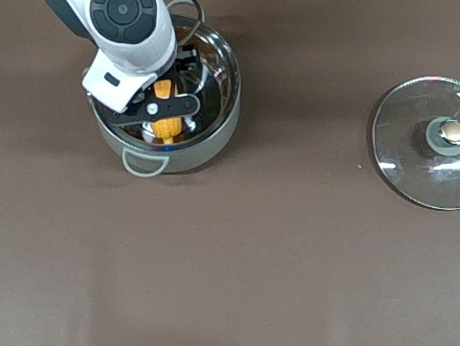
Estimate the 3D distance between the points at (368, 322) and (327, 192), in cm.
21.3
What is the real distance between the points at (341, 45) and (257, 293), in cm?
46.7
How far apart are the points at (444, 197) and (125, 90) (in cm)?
60.9
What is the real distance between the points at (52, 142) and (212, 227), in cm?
31.8
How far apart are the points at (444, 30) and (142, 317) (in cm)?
74.3
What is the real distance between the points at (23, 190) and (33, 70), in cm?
22.2
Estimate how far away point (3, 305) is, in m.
1.016
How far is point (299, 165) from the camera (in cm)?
108.1
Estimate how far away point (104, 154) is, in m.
1.098
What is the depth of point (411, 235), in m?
1.035
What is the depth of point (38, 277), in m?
1.033
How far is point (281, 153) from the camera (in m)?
1.089
